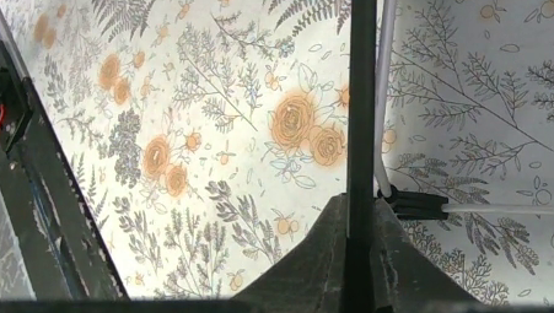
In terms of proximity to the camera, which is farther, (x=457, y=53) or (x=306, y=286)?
(x=457, y=53)

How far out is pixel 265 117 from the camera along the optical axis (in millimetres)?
418

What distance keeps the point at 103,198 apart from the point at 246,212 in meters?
0.211

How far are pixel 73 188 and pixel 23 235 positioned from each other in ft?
0.365

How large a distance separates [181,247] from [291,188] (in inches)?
5.11

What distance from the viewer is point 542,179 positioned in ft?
0.858

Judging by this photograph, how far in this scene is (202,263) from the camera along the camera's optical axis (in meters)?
0.442

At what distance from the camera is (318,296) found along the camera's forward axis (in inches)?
3.17

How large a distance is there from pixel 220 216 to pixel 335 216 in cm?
31.9

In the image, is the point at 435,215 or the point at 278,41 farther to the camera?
the point at 278,41

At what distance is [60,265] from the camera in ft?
1.960

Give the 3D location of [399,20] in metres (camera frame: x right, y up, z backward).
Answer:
(0.081, 0.090, -0.343)

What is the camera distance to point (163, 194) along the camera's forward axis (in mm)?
494

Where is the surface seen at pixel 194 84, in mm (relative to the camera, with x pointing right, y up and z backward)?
(-71, 65, -490)

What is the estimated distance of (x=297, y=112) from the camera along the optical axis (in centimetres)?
39.4

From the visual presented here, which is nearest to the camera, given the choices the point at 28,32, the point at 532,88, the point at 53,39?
the point at 532,88

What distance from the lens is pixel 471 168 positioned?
0.291 metres

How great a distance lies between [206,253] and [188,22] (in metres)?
0.216

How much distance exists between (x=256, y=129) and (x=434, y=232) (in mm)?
174

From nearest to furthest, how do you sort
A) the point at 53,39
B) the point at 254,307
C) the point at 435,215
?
the point at 254,307 < the point at 435,215 < the point at 53,39

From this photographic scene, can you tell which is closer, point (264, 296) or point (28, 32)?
point (264, 296)

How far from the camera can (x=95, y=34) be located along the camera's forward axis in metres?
0.639

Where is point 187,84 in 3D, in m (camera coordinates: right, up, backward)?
(-0.078, 0.065, -0.498)
